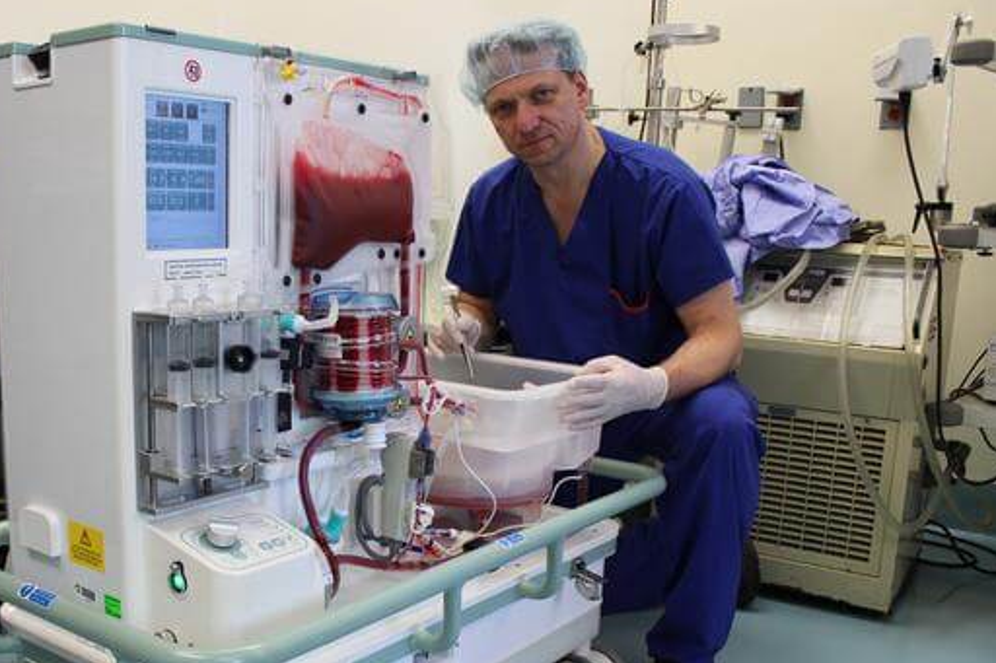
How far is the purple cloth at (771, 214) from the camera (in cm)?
241.8
